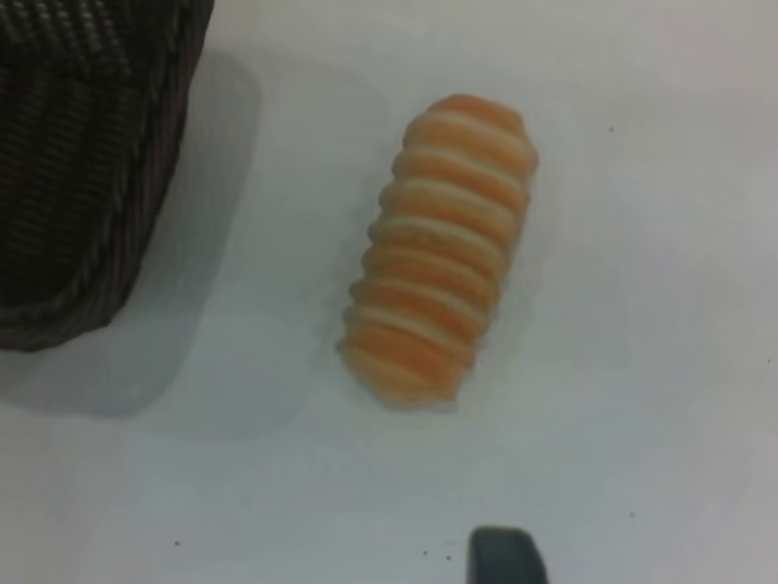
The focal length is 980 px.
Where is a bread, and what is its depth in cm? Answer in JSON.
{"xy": [440, 248], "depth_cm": 41.8}
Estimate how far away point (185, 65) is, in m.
0.401
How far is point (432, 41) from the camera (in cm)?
50.5
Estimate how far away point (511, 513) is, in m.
0.417
